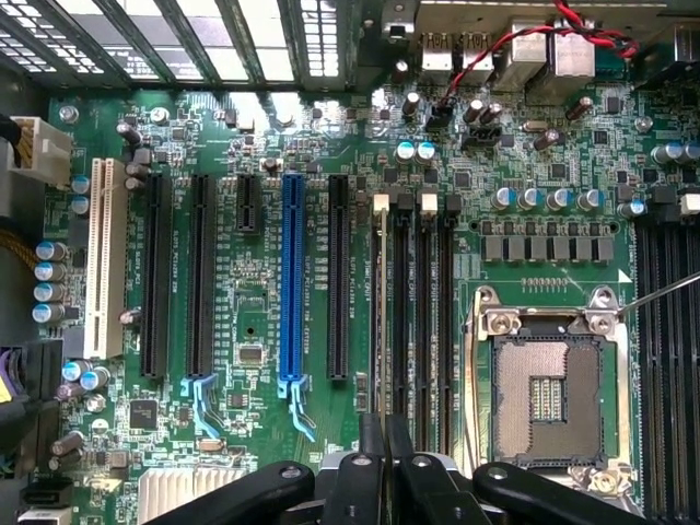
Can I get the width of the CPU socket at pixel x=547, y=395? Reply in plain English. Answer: The width across the CPU socket at pixel x=547, y=395 works out to 1.9 inches.
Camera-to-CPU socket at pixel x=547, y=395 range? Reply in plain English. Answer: The CPU socket at pixel x=547, y=395 lies at roughly 7.7 inches from the camera.
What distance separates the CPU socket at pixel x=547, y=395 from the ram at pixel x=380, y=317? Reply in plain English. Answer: The distance of the CPU socket at pixel x=547, y=395 from the ram at pixel x=380, y=317 is about 3.3 inches.
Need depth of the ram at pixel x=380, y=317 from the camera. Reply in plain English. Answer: The distance between the lens and the ram at pixel x=380, y=317 is 7.8 inches.
